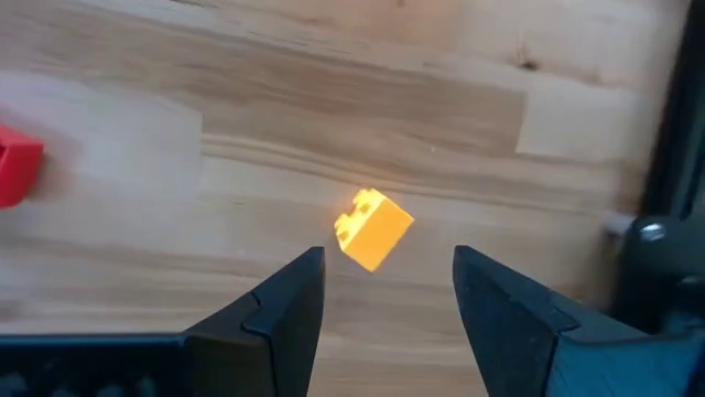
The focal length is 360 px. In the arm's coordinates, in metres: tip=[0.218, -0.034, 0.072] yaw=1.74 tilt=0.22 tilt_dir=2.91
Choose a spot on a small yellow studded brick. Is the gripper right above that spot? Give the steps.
Small yellow studded brick: pixel (370, 229)
Where the gripper would land: (372, 220)
Offset right in the picture: about -0.001 m
Offset up in the picture: about -0.004 m
Picture right, in the arm's axes = (cos(yaw), sin(yaw)) = (cos(1.74), sin(1.74)) = (-0.168, 0.986)
Picture up, in the arm's axes = (-sin(yaw), cos(yaw)) = (-0.986, -0.168)
Move = offset right * picture right + offset up * picture up = -0.001 * (-0.168, 0.986) + (-0.004) * (-0.986, -0.168) = (0.004, 0.000) m
Target = tip + move = (0.218, -0.034) + (0.004, 0.000) = (0.222, -0.034) m
Distance to move = sqrt(0.004^2 + 0.000^2) = 0.004 m
Lined up (within 0.02 m)? 0.004 < 0.02, so yes
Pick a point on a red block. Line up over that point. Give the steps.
Red block: pixel (20, 148)
Where the gripper would land: (372, 220)
Offset right in the picture: about -0.153 m
Offset up in the picture: about 0.032 m
Picture right, in the arm's axes = (cos(yaw), sin(yaw)) = (cos(1.74), sin(1.74)) = (-0.168, 0.986)
Picture up, in the arm's axes = (-sin(yaw), cos(yaw)) = (-0.986, -0.168)
Move = offset right * picture right + offset up * picture up = -0.153 * (-0.168, 0.986) + 0.032 * (-0.986, -0.168) = (-0.006, -0.156) m
Target = tip + move = (0.218, -0.034) + (-0.006, -0.156) = (0.212, -0.190) m
Distance to move = sqrt((-0.006)^2 + (-0.156)^2) = 0.156 m
Already lined up (within 0.02 m)? 0.156 >= 0.02, so no
